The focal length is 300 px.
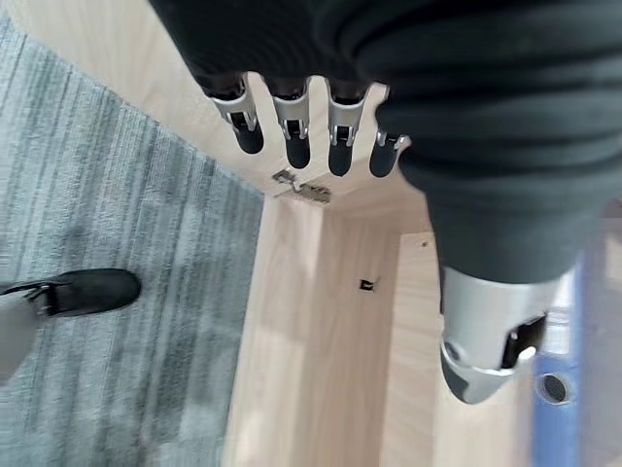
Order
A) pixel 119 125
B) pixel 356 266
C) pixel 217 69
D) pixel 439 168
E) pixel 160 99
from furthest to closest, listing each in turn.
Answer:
pixel 356 266
pixel 119 125
pixel 160 99
pixel 217 69
pixel 439 168

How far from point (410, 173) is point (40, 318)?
550mm

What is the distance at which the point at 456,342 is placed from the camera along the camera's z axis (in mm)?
89

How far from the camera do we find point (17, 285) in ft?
1.43

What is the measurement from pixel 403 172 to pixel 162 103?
48.7 centimetres

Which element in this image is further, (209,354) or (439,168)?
(209,354)

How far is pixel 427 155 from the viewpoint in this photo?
0.220 ft

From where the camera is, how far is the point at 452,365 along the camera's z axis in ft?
0.31

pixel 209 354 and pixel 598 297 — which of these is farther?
pixel 209 354

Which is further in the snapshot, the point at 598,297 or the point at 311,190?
the point at 311,190

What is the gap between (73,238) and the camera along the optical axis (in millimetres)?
476

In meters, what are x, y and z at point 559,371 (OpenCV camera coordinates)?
(0.235, 0.118, 0.298)

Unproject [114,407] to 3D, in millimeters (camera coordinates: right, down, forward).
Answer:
(-331, 256, 497)

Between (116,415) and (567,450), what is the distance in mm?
607

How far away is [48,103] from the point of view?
463 mm

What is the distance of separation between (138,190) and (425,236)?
1.912 ft

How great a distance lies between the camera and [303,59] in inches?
2.96

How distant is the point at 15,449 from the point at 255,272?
0.43 meters

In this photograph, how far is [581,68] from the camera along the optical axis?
4.6 centimetres

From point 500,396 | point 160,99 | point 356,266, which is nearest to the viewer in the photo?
point 500,396

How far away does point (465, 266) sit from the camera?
2.94 inches

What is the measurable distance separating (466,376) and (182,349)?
56.2cm

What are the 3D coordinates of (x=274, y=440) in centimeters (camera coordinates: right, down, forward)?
(-8.0, 34.9, 56.1)
